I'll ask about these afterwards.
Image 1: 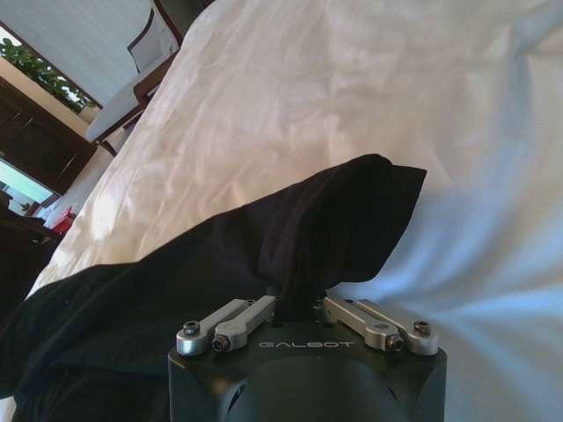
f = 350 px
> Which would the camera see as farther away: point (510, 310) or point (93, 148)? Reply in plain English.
Of point (510, 310) and point (93, 148), the one sitting further away is point (93, 148).
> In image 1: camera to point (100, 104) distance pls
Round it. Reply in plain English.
Looking through the camera, point (100, 104) is about 422 centimetres away.
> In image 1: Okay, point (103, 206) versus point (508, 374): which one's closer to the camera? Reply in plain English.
Between point (103, 206) and point (508, 374), the one that comes first in depth is point (508, 374).
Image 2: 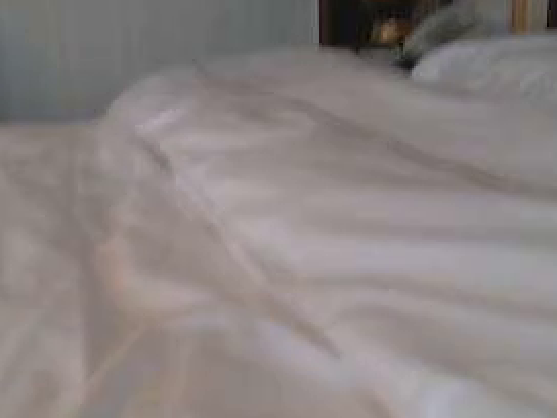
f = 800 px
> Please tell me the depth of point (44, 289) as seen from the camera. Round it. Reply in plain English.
The camera is separated from point (44, 289) by 63 centimetres.
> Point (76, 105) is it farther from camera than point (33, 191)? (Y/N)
Y
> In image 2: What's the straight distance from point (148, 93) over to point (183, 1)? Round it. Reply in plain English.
The vector from point (148, 93) to point (183, 1) has a length of 219 centimetres.
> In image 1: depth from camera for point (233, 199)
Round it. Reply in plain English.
Point (233, 199) lies at roughly 40 centimetres from the camera.
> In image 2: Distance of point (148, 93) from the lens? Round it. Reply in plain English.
Point (148, 93) sits 138 centimetres from the camera.
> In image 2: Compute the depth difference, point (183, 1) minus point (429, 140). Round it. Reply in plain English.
The camera's distance to point (183, 1) is greater than its distance to point (429, 140) by 273 centimetres.
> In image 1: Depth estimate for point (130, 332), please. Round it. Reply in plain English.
Point (130, 332) is at a depth of 32 centimetres.
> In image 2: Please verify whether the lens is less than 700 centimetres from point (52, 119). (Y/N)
Y
